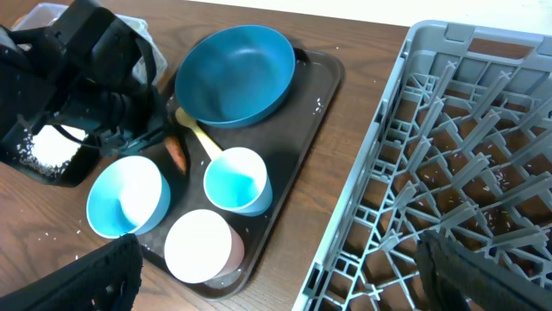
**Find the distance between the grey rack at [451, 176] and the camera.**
about 34.2 centimetres

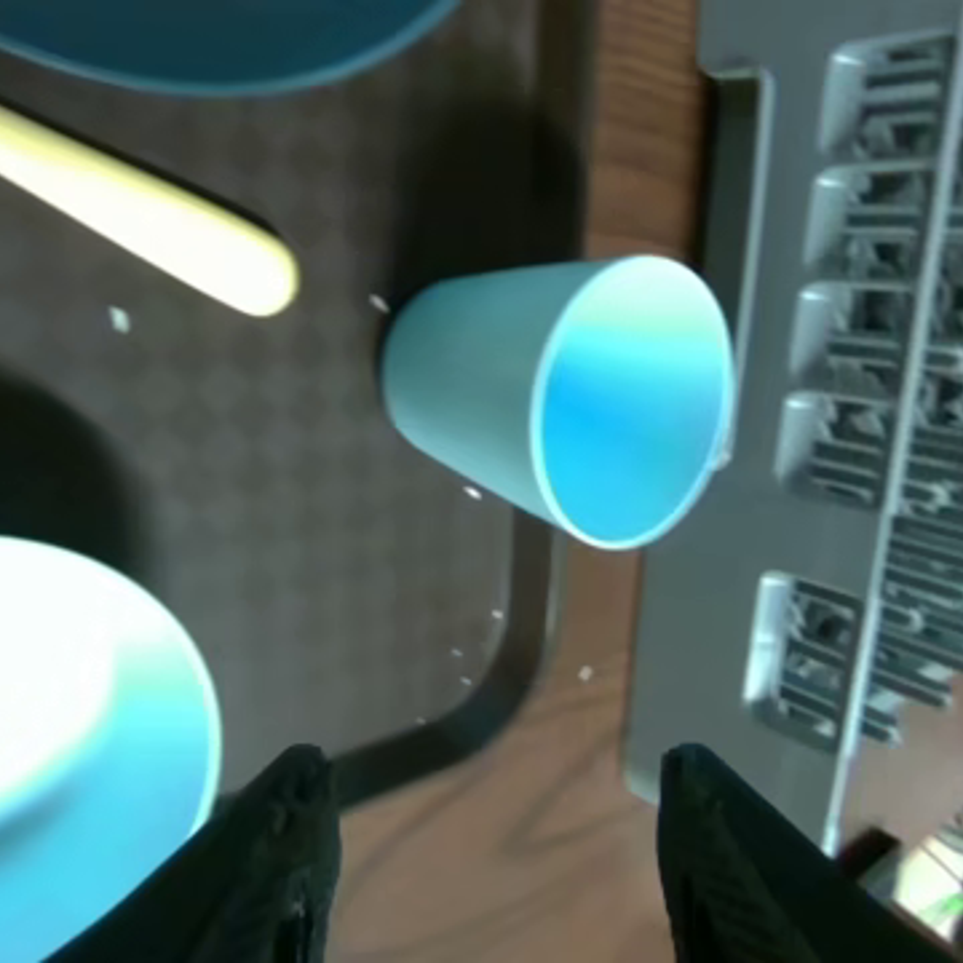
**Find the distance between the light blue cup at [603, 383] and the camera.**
about 27.0 centimetres

